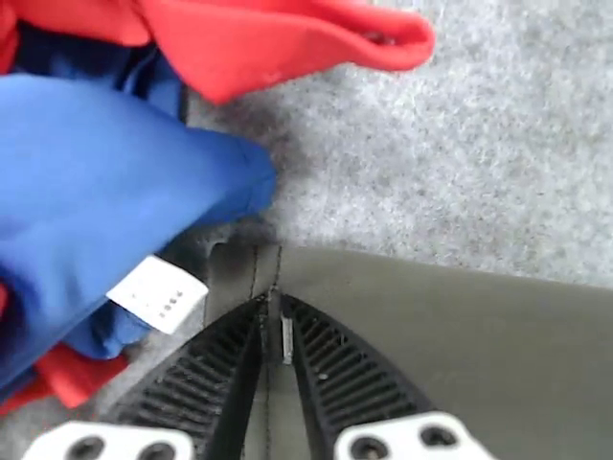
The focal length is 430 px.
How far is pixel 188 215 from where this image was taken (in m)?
0.085

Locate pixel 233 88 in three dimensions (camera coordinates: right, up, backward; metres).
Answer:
(-0.012, 0.026, -0.083)

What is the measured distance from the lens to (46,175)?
0.268 ft

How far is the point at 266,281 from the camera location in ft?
0.406

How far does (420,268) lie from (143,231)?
7.7cm

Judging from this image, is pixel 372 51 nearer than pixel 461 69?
Yes

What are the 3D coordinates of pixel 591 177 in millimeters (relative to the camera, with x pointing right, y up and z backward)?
(86, 14, -128)

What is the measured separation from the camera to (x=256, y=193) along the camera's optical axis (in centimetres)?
11.0

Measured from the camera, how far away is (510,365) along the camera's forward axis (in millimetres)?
124

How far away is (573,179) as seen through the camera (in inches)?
5.02

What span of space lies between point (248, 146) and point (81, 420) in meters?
0.095

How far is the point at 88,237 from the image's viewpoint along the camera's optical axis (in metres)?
0.083

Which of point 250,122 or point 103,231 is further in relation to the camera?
point 250,122

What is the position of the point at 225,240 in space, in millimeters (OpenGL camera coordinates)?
(-21, -4, -127)

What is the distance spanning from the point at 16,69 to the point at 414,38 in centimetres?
9.8

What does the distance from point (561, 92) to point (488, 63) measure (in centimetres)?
2.3

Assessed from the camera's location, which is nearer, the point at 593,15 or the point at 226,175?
the point at 226,175

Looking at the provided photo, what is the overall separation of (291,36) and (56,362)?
94 mm

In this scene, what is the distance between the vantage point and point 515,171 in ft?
0.416

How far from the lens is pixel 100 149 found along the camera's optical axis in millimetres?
82

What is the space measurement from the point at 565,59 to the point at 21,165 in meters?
0.140
